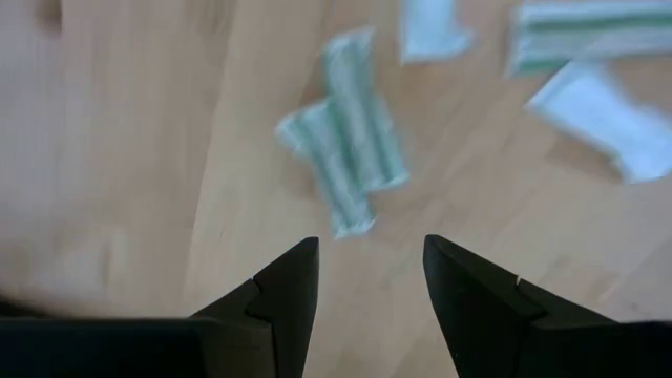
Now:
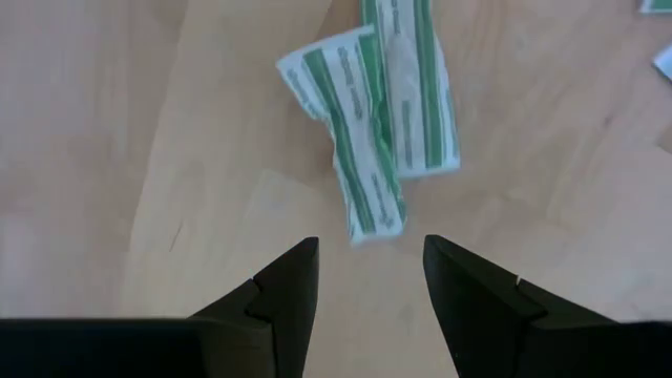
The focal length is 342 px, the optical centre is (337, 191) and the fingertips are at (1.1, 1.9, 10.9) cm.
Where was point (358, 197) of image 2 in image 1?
[338, 206]
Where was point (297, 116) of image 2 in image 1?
[291, 157]
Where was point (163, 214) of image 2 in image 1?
[212, 221]
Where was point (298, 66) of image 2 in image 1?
[289, 127]
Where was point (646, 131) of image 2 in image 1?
[535, 151]
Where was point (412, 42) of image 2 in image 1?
[359, 103]
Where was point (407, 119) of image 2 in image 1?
[364, 153]
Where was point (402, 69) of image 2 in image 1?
[356, 121]
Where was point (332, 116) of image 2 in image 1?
[313, 156]
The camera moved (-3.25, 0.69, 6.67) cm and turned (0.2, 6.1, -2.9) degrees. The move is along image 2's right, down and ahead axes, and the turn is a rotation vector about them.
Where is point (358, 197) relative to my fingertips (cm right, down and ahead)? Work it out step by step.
Same point in image 1: (338, 206)
Lens distortion: small
Without the rotation = (338, 206) rotated by (-0.2, -6.1, 2.9) degrees = (301, 206)
Shift in x = 301 − 358 = -57 px
Pixels from centre = 301 − 337 = -36 px
Depth = (focal length × move right − pixels from centre × move ahead) / shift = (342 × (-3.25) − (-36) × 6.67) / (-57) = (-1111.5 − (-240.12)) / (-57) = -871.38 / (-57) = 15.3 cm
Right of the camera = (x − centre x) × depth / focal length = (358 − 337) × 15.3 / 342 = 0.9 cm
Down from the camera = (y − centre y) × depth / focal length = (197 − 191) × 15.3 / 342 = 0.3 cm
From the fingertips = (right, down, depth) − fingertips = (0.9, 0.3, 15.3) − (1.1, 1.9, 10.9) = (-0.2, -1.6, 4.4) cm
Between the fingers? no
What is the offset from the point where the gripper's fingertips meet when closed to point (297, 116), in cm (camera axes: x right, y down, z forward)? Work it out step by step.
Same point in image 1: (291, 157)
Lens distortion: small
Without the rotation = (291, 157) rotated by (-0.2, -6.1, 2.9) degrees = (255, 154)
Shift in x = 255 − 297 = -42 px
Pixels from centre = 255 − 337 = -82 px
Depth = (focal length × move right − pixels from centre × move ahead) / shift = (342 × (-3.25) − (-82) × 6.67) / (-42) = (-1111.5 − (-546.94)) / (-42) = -564.56 / (-42) = 13.4 cm
Right of the camera = (x − centre x) × depth / focal length = (297 − 337) × 13.4 / 342 = -1.6 cm
Down from the camera = (y − centre y) × depth / focal length = (116 − 191) × 13.4 / 342 = -2.9 cm
From the fingertips = (right, down, depth) − fingertips = (-1.6, -2.9, 13.4) − (1.1, 1.9, 10.9) = (-2.7, -4.8, 2.5) cm
Between the fingers? no
